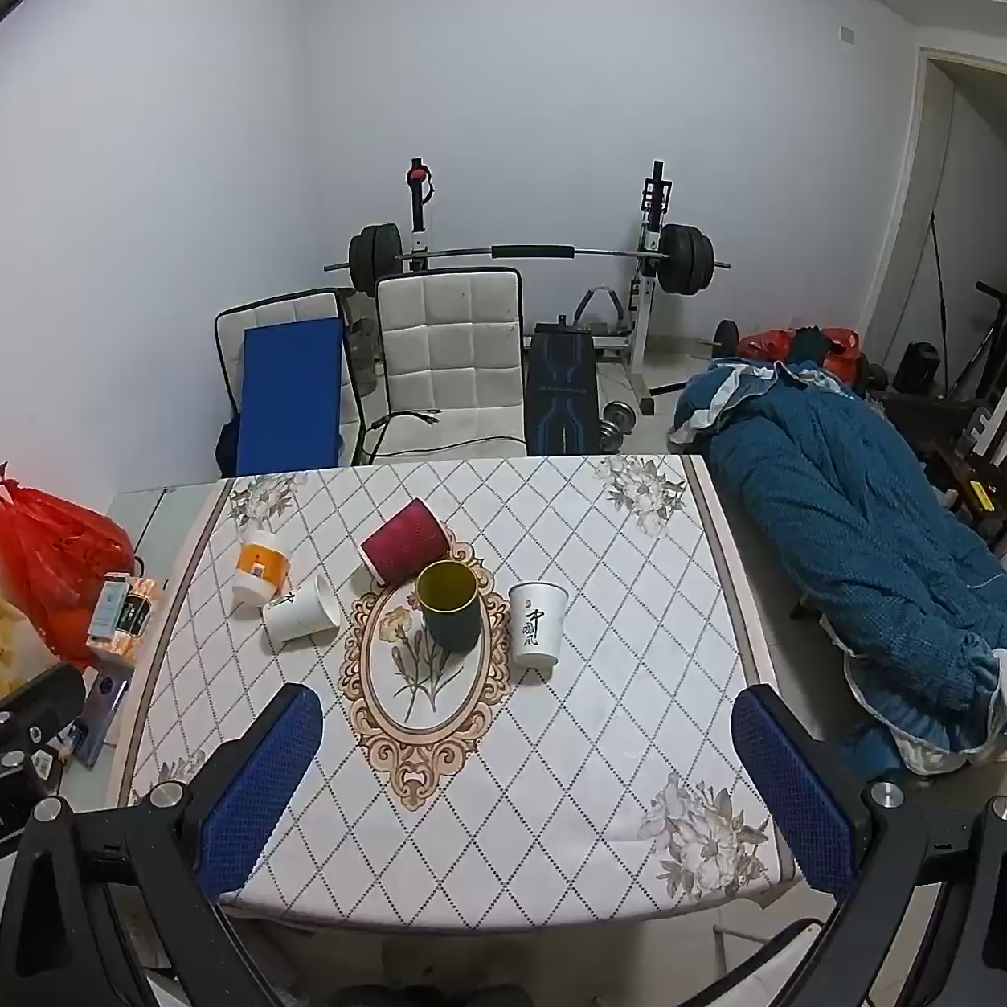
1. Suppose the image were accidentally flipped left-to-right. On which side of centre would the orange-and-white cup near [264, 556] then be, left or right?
right
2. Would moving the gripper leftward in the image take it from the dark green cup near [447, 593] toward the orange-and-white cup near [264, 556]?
yes
